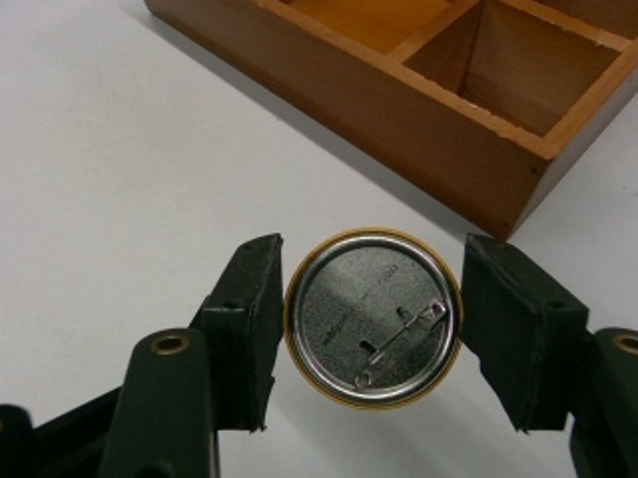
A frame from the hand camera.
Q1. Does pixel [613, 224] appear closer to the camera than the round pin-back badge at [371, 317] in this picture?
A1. no

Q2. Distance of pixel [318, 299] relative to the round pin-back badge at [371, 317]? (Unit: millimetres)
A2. 12

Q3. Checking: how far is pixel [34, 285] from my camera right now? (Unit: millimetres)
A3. 183

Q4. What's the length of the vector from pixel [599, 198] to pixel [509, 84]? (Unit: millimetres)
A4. 62

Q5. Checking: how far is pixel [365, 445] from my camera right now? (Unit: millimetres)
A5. 138

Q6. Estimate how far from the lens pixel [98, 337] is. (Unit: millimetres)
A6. 168

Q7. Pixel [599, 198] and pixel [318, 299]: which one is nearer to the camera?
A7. pixel [318, 299]

